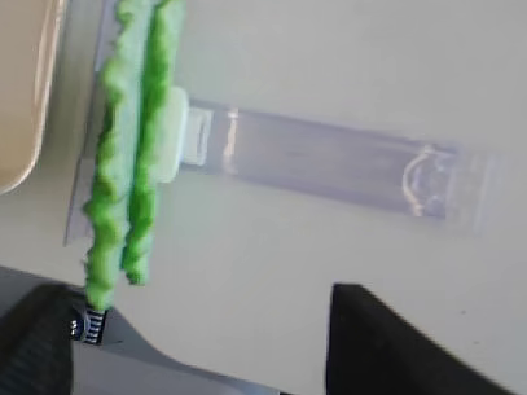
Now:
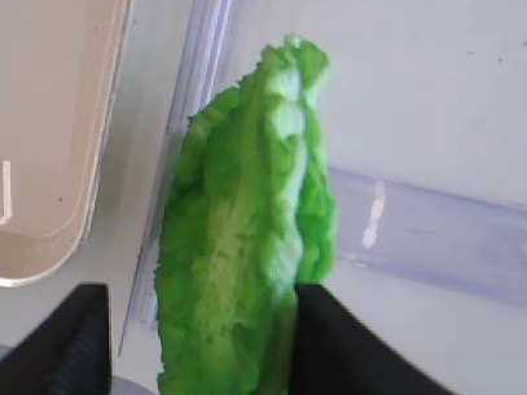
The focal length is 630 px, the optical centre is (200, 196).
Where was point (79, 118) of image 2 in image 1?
[39, 76]
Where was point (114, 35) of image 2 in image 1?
[61, 8]
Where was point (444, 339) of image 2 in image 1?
[324, 241]
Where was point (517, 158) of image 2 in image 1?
[367, 92]
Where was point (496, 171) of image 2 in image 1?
[353, 103]
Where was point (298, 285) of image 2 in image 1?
on the gripper
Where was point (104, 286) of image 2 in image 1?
on the gripper
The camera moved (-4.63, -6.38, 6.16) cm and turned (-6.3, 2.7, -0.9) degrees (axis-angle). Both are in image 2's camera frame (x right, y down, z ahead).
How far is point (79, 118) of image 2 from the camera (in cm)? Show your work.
Same point in image 1: (39, 76)
Lens distortion: small
With the camera's turn undone = (39, 76) rotated by (6.3, -2.7, 0.9) degrees = (4, -3)
Shift in y = -3 - 118 = -121 px
Pixels from centre = -3 - 196 = -199 px
Depth = (focal length * move down - pixels from centre * move ahead) / shift = (630 * (-6.38) - (-199) * 6.16) / (-121) = (-4019.4 - (-1225.84)) / (-121) = -2793.56 / (-121) = 23.1 cm
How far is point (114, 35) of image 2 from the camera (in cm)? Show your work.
Same point in image 1: (61, 8)
Lens distortion: small
With the camera's turn undone = (61, 8) rotated by (6.3, -2.7, 0.9) degrees = (27, -76)
Shift in y = -76 - 35 = -111 px
Pixels from centre = -76 - 196 = -272 px
Depth = (focal length * move down - pixels from centre * move ahead) / shift = (630 * (-6.38) - (-272) * 6.16) / (-111) = (-4019.4 - (-1675.52)) / (-111) = -2343.88 / (-111) = 21.1 cm
